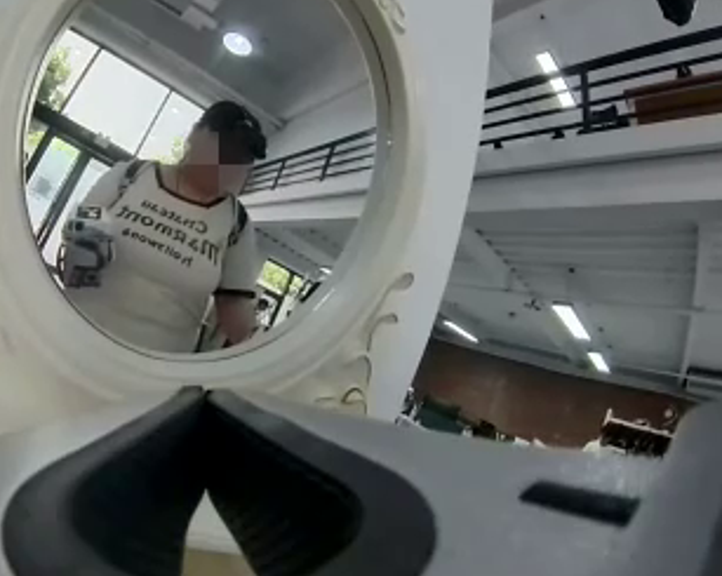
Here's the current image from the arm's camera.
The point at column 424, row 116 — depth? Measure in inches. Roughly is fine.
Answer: In camera coordinates, the point at column 424, row 116 has a depth of 21 inches.
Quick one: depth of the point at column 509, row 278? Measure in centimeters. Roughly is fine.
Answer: Along the camera's viewing axis, the point at column 509, row 278 is 447 centimeters out.
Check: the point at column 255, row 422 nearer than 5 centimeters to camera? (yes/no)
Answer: no
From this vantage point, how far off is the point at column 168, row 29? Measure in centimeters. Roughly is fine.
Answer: From where the picture was taken, the point at column 168, row 29 is about 29 centimeters away.
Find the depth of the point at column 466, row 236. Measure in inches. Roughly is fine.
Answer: The distance from the camera to the point at column 466, row 236 is 150 inches.
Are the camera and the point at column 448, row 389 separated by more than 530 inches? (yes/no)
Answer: no
